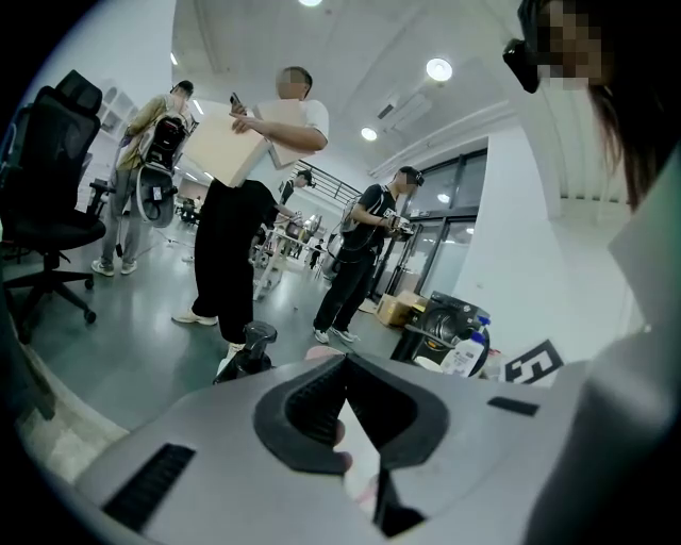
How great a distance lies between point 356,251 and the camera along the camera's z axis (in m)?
1.33

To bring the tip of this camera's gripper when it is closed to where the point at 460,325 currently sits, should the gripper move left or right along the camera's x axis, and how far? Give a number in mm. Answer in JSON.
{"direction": "right", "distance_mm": 1146}

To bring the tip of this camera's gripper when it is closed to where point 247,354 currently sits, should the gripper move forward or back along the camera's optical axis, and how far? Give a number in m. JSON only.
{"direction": "forward", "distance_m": 0.046}

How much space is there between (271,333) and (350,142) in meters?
6.97

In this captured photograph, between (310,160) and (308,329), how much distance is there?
6.07 meters

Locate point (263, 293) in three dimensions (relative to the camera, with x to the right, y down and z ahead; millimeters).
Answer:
(-954, 227, 1814)

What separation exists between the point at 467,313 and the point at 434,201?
339.7 centimetres

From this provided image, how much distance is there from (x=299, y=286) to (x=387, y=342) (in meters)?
1.74

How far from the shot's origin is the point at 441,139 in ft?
9.94

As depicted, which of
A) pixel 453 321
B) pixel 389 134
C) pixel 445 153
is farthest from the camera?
pixel 389 134

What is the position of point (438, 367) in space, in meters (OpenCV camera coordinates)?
(0.246, 0.238, 0.337)

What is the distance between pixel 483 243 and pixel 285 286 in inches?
126.07

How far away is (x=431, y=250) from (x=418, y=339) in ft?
11.35

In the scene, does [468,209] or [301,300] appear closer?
[301,300]

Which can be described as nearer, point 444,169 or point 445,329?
point 445,329

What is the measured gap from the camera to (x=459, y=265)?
2.59 meters

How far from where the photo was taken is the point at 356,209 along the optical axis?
49.74 inches

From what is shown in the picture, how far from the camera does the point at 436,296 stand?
1.68 meters

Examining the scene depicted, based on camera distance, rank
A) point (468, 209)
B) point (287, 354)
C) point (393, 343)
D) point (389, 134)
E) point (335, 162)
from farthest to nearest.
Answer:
point (335, 162) → point (389, 134) → point (468, 209) → point (393, 343) → point (287, 354)

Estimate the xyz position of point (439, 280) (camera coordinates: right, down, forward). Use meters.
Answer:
(1.927, 0.118, 2.872)

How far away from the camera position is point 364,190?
6.02 meters

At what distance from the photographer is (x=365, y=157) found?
5.43 m

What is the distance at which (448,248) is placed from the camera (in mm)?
2901

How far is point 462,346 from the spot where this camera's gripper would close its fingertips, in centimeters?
42.4

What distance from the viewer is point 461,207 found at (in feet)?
8.78

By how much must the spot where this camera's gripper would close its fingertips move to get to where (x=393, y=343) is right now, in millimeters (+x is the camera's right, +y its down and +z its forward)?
(657, 847, 1837)

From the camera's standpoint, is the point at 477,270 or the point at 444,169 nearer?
the point at 477,270
